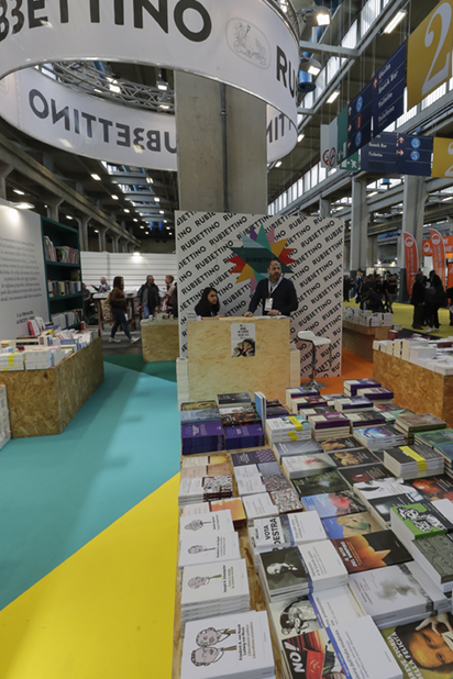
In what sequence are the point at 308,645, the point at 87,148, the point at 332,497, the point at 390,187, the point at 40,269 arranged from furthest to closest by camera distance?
the point at 390,187, the point at 40,269, the point at 87,148, the point at 332,497, the point at 308,645

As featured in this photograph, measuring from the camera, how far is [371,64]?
11.8 m

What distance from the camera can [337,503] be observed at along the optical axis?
1.63m

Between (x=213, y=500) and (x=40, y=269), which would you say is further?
(x=40, y=269)

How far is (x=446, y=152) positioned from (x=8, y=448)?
9.04 meters

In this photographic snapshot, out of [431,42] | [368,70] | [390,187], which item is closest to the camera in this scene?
[431,42]

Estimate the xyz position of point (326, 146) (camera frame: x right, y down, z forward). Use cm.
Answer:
(218, -408, 920)

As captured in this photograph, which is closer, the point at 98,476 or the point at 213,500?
the point at 213,500

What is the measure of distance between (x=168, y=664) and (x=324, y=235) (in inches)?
217

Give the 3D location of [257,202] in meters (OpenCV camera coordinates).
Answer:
(0.47, -1.81, 5.89)

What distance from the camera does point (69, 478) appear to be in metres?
3.87

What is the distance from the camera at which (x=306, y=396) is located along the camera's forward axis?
109 inches

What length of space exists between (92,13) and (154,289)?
7.85 metres

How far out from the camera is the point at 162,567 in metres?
2.65

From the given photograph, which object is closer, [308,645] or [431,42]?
[308,645]

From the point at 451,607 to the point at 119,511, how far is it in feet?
8.65

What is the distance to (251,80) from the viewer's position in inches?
106

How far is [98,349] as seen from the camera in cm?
691

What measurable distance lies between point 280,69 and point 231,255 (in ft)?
9.40

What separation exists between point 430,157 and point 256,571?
32.3ft

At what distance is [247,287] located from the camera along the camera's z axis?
233 inches

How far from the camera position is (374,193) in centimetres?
2077

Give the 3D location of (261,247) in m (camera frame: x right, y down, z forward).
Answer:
(0.51, -1.20, 5.81)
